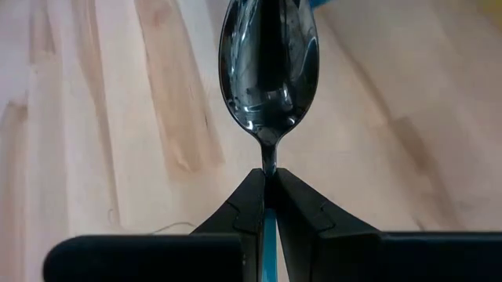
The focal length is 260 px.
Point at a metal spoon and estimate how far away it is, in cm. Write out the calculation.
Position in the image: (269, 47)
Edge pixels: (221, 88), (315, 88)
Apparent size = 315 - 221 = 94 px
Physical size: about 3.9 cm
Depth = focal length * physical size / apparent size = 260 * 3.9 / 94 = 10.8 cm
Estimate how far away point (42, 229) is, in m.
0.199
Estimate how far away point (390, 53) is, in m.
0.156
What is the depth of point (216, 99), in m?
0.184
